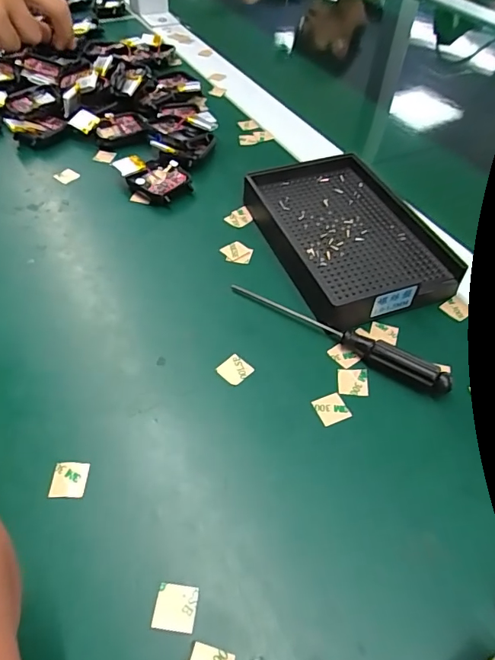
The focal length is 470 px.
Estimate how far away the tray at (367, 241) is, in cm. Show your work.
Opposite edges: (244, 179), (455, 293)
Actual size across the view ≈ 15.9 cm
Size in the image = √((455 − 244)² + (293 − 179)²) = 240 px
Distance = focal length × actual size ÷ size in the image = 470 × 15.9 ÷ 240 = 31.1 cm
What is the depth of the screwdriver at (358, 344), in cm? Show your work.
Opposite edges: (231, 290), (452, 387)
Actual size across the view ≈ 13.4 cm
Size in the image = √((452 − 231)² + (387 − 290)²) = 241 px
Distance = focal length × actual size ÷ size in the image = 470 × 13.4 ÷ 241 = 26.1 cm
